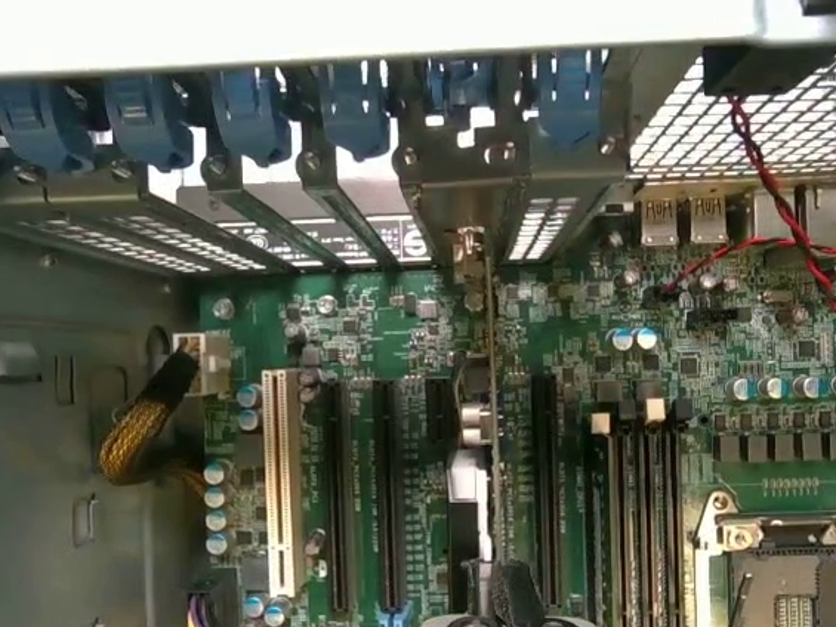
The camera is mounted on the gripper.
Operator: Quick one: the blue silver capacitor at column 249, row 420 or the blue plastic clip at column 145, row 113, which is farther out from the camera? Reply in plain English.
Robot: The blue silver capacitor is deeper.
